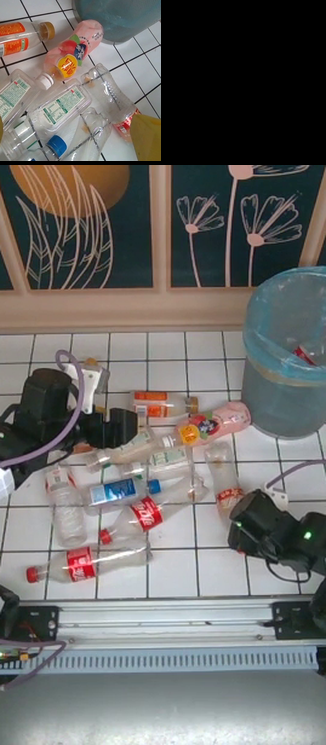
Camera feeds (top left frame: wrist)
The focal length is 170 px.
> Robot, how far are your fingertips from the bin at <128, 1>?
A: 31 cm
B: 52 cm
A
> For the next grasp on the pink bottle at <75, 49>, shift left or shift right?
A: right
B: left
A
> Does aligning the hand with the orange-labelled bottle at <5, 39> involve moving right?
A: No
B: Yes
A
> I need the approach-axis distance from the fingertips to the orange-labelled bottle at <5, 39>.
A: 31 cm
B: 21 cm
B
